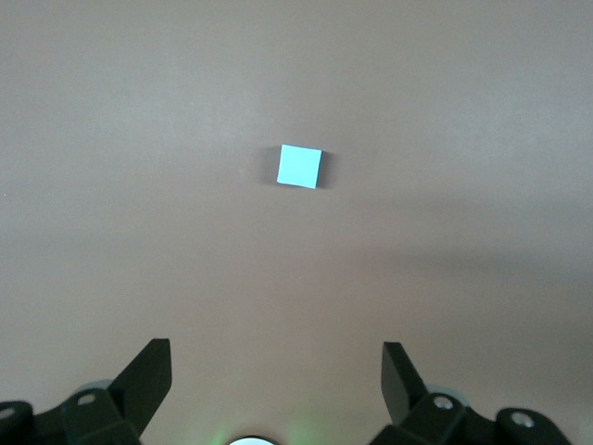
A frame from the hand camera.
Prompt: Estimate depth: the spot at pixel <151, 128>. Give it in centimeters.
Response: Close to 60.9 cm.

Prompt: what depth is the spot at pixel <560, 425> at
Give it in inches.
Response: About 26.3 in.

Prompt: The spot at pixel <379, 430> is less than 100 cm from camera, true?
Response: Yes

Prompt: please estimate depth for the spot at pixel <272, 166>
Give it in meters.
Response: Roughly 0.612 m from the viewpoint.

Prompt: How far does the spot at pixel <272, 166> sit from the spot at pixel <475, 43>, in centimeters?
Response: It comes to 37.7 cm.

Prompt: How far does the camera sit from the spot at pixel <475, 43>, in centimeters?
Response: It's roughly 56.1 cm from the lens.

